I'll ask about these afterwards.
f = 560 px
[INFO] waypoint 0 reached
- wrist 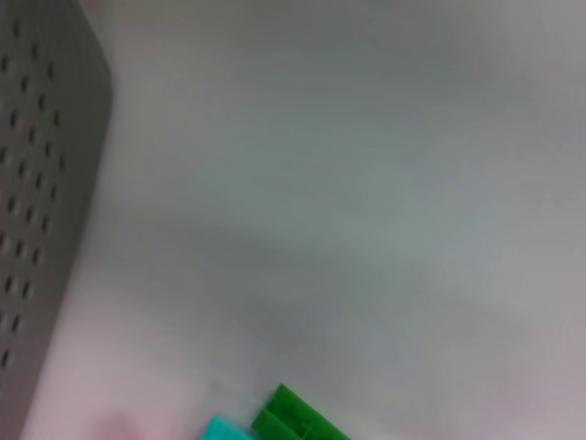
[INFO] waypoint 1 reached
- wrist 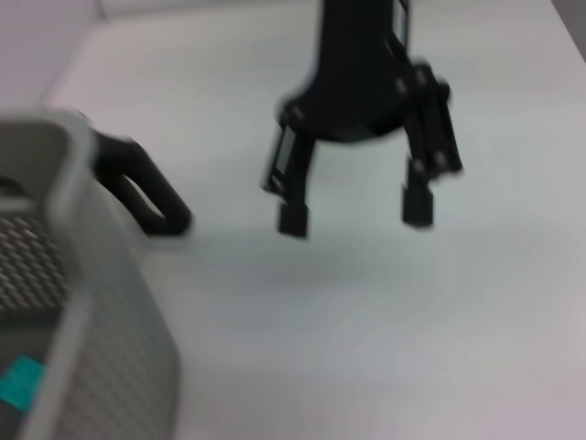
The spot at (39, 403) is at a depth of 0.198 m.
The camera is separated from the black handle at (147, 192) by 0.405 m.
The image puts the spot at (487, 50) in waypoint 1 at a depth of 0.558 m.
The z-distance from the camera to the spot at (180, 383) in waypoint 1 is 0.361 m.
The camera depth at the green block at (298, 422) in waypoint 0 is 0.188 m.
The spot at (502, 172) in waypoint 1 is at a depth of 0.445 m.
